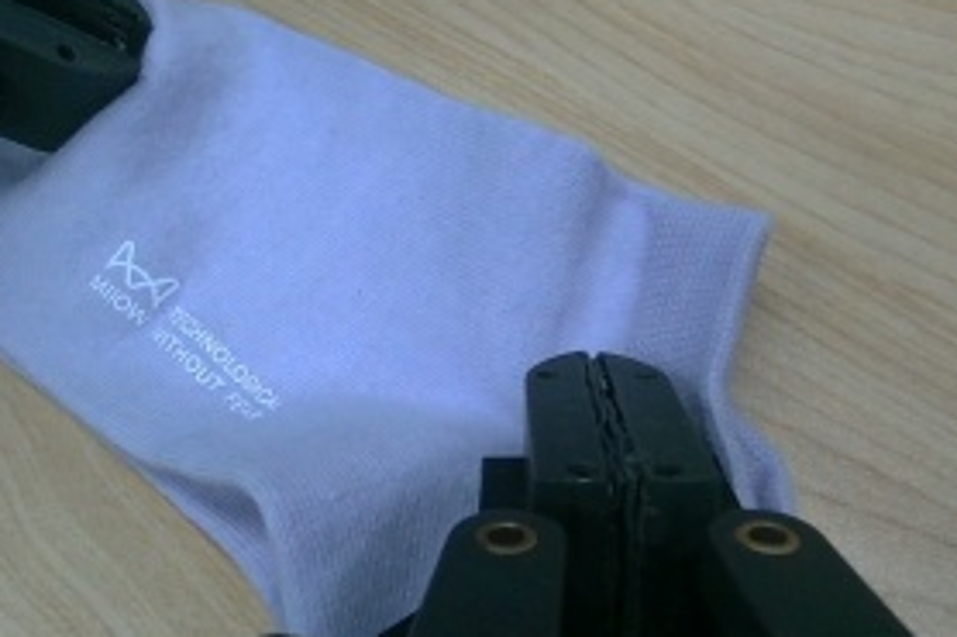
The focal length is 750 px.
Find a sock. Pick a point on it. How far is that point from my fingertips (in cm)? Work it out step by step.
Where the fingertips would meet: pixel (584, 411), depth ≈ 11.2 cm
Sock: pixel (280, 273), depth ≈ 11.7 cm
Ahead = object depth - fingertip depth = 11.7 - 11.2 = 0.5 cm
Right of the fingertips ≈ -4.7 cm
Down from the fingertips ≈ -2.1 cm
Distance = sqrt(ahead^2 + right^2 + down^2) = sqrt(0.5^2 + (-4.7)^2 + (-2.1)^2) = 5.2 cm
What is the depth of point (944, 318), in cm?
11.7
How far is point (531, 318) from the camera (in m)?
0.101
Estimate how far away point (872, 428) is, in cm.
11.2
